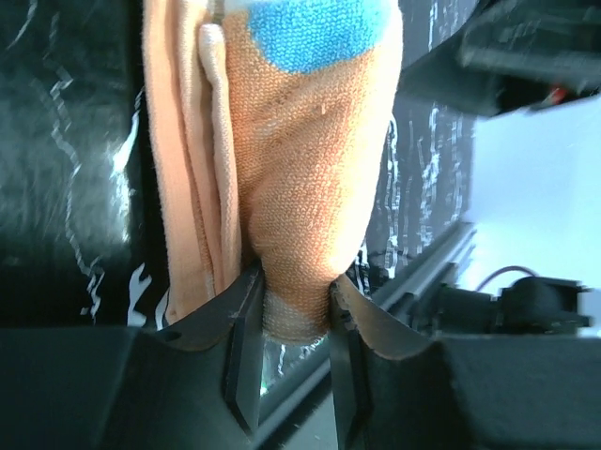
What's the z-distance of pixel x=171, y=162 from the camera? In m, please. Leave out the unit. 0.12
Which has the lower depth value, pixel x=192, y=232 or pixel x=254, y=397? pixel x=254, y=397
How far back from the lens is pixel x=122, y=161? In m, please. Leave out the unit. 0.11
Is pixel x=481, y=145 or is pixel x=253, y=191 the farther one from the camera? pixel x=481, y=145
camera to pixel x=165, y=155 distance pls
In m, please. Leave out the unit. 0.12
